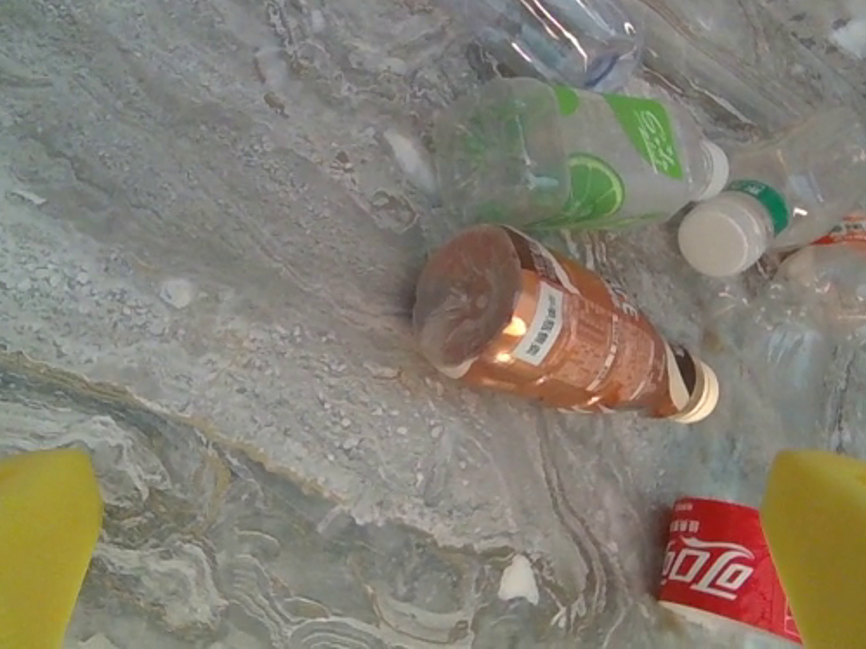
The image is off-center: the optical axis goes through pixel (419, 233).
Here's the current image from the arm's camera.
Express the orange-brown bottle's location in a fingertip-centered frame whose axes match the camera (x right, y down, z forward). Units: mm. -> 30, -6, 134
